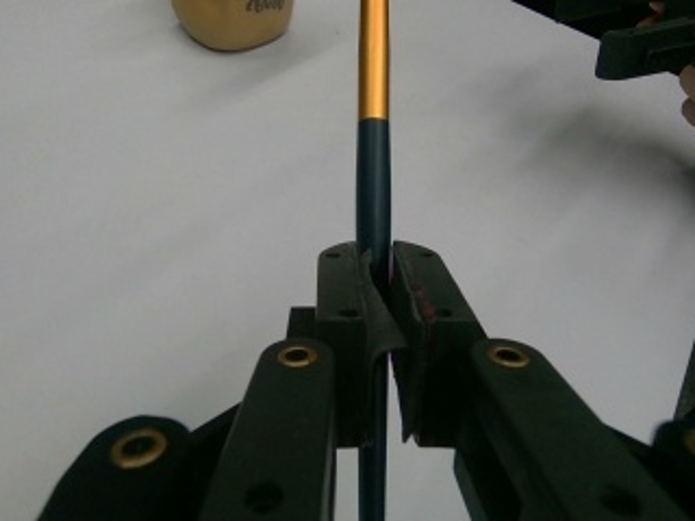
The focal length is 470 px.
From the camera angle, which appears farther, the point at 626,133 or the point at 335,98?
the point at 626,133

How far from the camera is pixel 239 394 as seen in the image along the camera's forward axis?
0.190 metres

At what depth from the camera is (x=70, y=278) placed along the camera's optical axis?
0.205m

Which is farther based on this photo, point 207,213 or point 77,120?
point 77,120

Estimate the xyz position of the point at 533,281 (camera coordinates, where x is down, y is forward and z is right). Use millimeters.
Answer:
(11, 258, 100)

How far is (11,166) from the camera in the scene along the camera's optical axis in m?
0.236

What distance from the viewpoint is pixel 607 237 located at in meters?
0.290

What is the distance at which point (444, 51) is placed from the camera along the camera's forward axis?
0.387 metres

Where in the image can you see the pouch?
(231, 22)

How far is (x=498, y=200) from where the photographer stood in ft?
0.955

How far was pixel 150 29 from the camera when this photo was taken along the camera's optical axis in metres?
0.331

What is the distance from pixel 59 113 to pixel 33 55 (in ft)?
0.207

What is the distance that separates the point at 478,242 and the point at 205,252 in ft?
0.487

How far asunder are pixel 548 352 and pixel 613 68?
0.151 metres

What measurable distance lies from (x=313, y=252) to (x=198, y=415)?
97 millimetres

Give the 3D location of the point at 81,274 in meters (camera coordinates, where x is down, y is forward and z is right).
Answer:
(0.006, 0.207, -0.120)

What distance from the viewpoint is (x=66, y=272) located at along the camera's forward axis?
0.677ft

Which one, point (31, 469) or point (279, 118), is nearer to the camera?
point (31, 469)

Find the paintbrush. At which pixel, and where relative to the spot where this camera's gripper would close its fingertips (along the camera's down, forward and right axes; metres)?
[372, 163], offset (-0.027, -0.021, 0.000)
